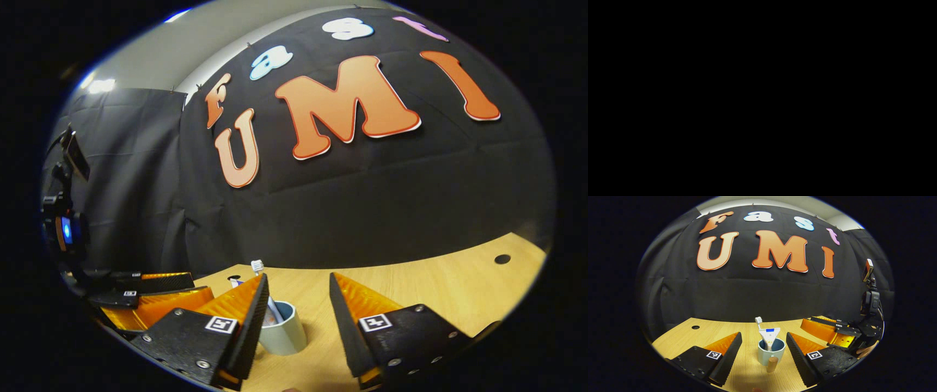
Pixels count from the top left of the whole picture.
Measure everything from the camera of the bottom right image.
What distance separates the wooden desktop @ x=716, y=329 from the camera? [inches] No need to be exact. Looks like 17 in.
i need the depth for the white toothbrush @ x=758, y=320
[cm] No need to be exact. I'd say 25 cm.
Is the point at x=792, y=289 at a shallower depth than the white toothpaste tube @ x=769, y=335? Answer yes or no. no
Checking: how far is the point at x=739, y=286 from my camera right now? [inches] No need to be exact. That's 20 in.
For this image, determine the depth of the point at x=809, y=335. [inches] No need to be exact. Roughly 15 in from the viewpoint.
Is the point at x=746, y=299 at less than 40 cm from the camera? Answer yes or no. no
